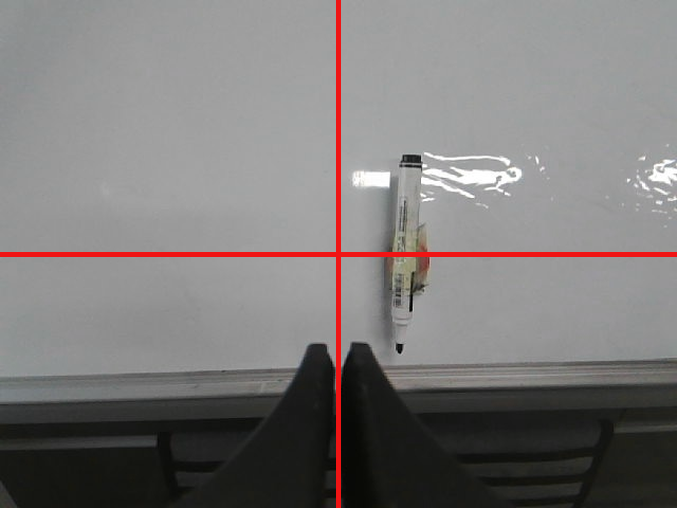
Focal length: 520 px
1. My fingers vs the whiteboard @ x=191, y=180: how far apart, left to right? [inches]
3.9 left
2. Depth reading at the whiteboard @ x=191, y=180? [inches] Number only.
14.2
